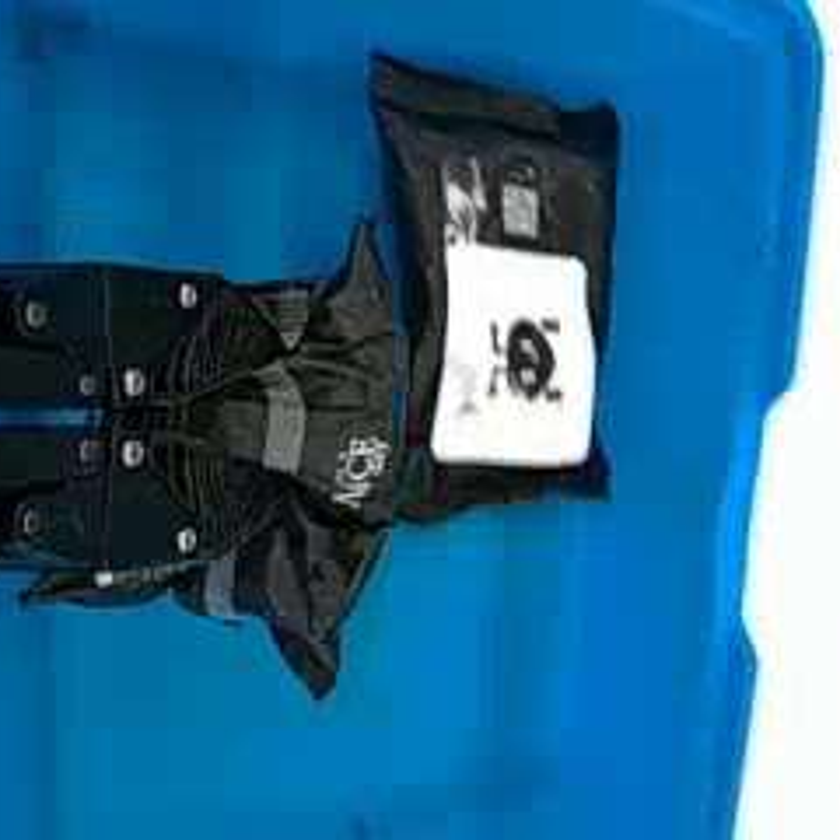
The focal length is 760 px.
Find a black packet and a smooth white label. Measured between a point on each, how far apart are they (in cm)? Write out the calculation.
Black packet: pixel (505, 162), depth ≈ 22.4 cm
Smooth white label: pixel (516, 404), depth ≈ 23.1 cm
Gap in the image plane ≈ 7.2 cm
Depth gap = 23.1 - 22.4 = 0.7 cm
Distance = sqrt(gap in the image plane^2 + depth gap^2) = sqrt(7.2^2 + 0.7^2) = 7.2 cm
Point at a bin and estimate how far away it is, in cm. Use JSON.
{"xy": [113, 131], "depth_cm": 20.1}
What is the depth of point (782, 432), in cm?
34.0
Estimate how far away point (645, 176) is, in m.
0.25
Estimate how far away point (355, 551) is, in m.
0.21
